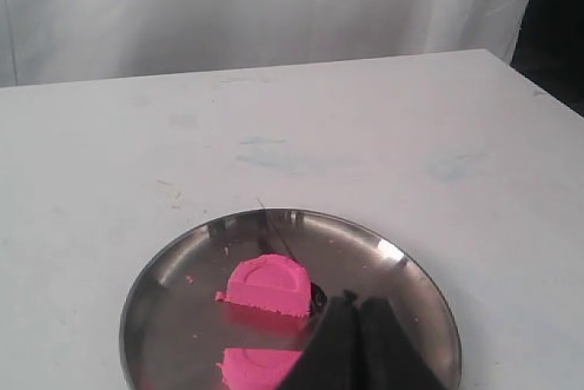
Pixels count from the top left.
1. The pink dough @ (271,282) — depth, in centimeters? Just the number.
46.4
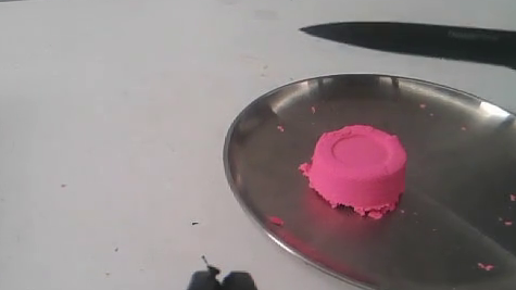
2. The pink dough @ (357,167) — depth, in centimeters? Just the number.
36.3
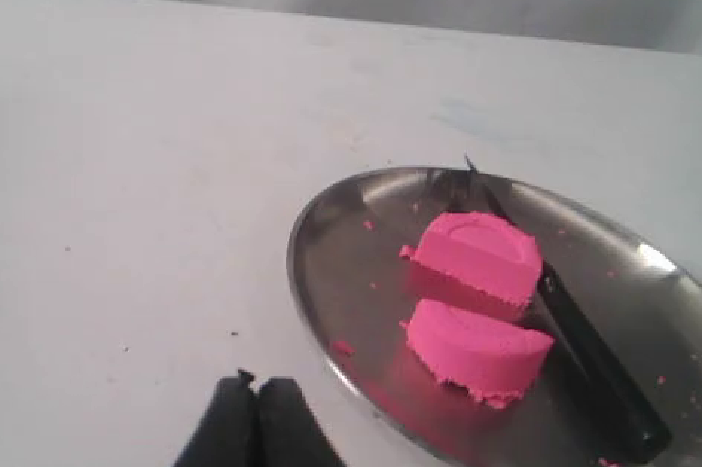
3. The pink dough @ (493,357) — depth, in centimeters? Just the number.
34.3
